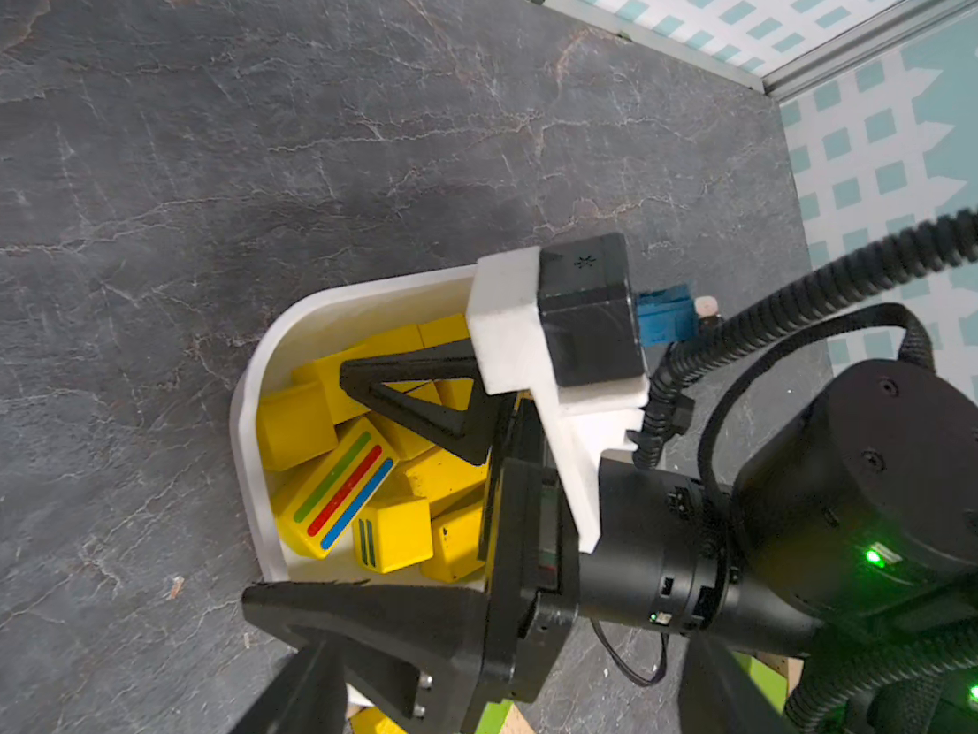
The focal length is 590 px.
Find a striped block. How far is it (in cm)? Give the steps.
Location: (332, 487)
Opposite edges: (306, 465), (361, 511)
Size in the image = √((361 − 306)² + (511 − 465)²) = 72 px
Physical size ≈ 3.2 cm
Depth = focal length × physical size / size in the image = 590 × 3.2 / 72 = 26.2 cm
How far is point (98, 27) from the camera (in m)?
0.268
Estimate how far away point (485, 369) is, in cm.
16.8
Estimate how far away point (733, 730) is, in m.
0.075
